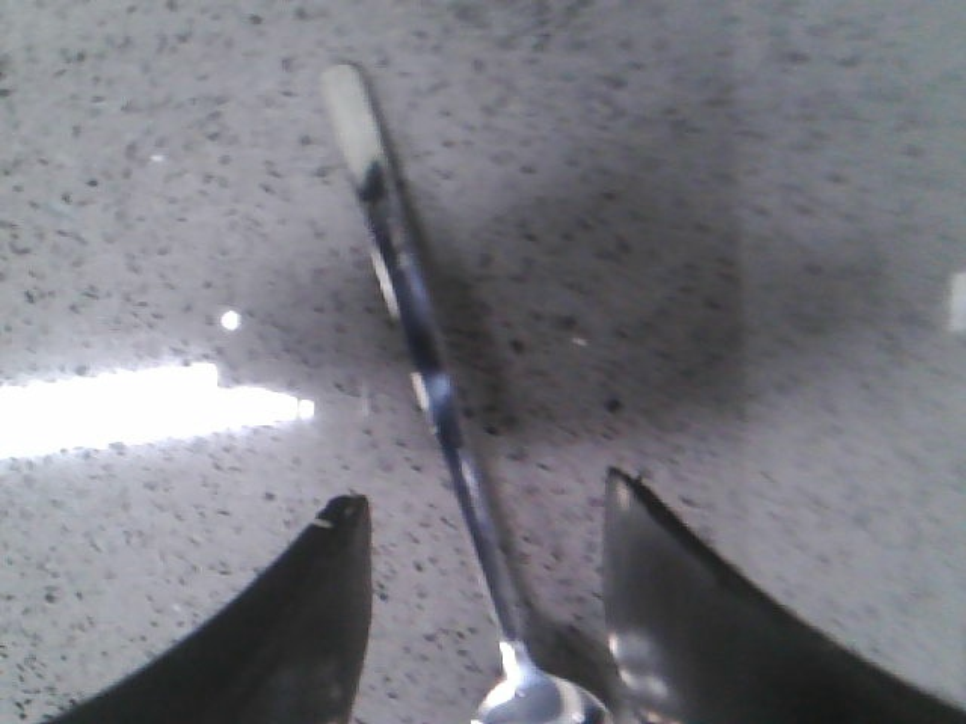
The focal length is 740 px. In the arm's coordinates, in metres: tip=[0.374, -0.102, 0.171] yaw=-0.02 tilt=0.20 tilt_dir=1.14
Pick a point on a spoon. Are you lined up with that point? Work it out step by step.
Spoon: pixel (529, 697)
Going straight down, the gripper lands at: (474, 437)
Offset right in the picture ≈ 0.012 m
Offset up in the picture ≈ -0.070 m
Picture right, in the arm's axes = (cos(yaw), sin(yaw)) = (cos(-0.02), sin(-0.02)) = (1.000, -0.020)
Picture up, in the arm's axes = (-sin(yaw), cos(yaw)) = (0.020, 1.000)
Move = offset right * picture right + offset up * picture up = 0.012 * (1.000, -0.020) + (-0.070) * (0.020, 1.000) = (0.011, -0.070) m
Target = tip + move = (0.374, -0.102) + (0.011, -0.070) = (0.385, -0.172) m
Length of the move = sqrt(0.011^2 + (-0.070)^2) = 0.071 m
Lined up (within 0.02 m)? 0.071 >= 0.02, so no
